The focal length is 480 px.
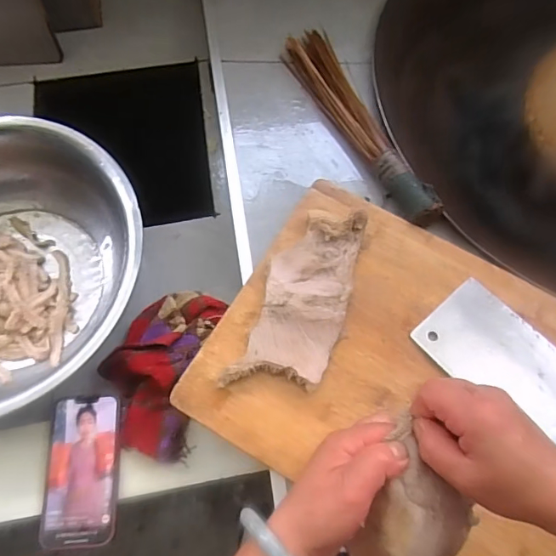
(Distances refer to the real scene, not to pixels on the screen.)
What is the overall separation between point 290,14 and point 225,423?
1.974 ft

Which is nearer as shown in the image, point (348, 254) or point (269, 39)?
point (348, 254)

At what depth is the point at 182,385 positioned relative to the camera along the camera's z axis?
1.548ft

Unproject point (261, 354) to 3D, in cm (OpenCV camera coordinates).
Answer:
(-1.6, 7.5, 46.9)

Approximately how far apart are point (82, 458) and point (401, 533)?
350 mm

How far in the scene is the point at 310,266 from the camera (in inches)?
20.25

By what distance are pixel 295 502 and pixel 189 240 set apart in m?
0.394

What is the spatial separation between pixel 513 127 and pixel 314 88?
0.421 m

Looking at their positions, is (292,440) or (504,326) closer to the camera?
(292,440)

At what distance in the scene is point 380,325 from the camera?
0.508 metres

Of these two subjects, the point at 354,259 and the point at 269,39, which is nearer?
the point at 354,259

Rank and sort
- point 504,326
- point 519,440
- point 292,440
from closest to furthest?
point 519,440
point 292,440
point 504,326

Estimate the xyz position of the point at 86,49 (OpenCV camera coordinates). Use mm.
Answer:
(-312, -371, 774)

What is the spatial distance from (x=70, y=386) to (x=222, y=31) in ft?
1.772

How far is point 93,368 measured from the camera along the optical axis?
1.859ft

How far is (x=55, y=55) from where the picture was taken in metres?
0.747

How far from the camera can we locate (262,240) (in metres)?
0.569

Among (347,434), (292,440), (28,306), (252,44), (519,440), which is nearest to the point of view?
(519,440)

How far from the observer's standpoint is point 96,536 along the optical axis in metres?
0.479

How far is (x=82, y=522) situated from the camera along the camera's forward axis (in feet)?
1.585

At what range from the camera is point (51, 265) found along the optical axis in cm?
61.2

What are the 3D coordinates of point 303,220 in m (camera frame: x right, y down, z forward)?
(0.030, -0.066, 0.546)

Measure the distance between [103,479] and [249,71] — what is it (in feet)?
1.810
